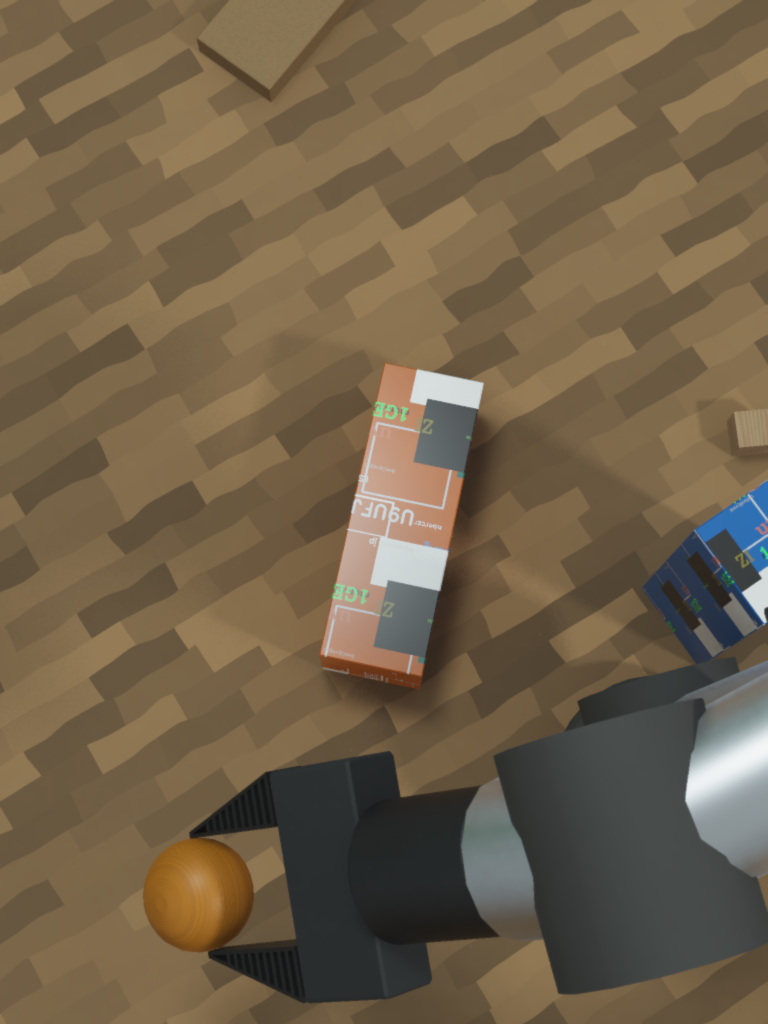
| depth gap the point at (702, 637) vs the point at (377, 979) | 273 millimetres |
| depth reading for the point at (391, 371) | 1153 millimetres |
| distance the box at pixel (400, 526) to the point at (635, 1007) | 364 millimetres |
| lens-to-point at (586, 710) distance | 1044 millimetres |
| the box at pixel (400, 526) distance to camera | 1130 millimetres |
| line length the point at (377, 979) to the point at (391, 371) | 447 millimetres |
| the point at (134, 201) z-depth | 1263 millimetres |
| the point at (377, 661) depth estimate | 1111 millimetres |
